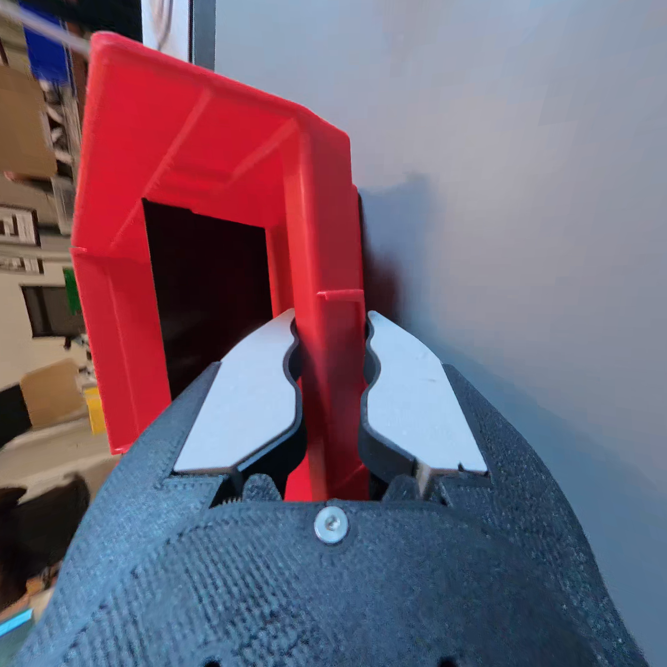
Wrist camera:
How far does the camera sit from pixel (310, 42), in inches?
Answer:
About 6.1 in.
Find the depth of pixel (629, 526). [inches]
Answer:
I'd say 3.4 in.
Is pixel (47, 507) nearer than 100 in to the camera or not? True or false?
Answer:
True.
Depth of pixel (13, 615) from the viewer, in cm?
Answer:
Estimated at 349.8 cm.
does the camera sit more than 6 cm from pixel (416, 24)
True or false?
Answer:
True.
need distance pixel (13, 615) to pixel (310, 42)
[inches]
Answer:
About 251.2 in.
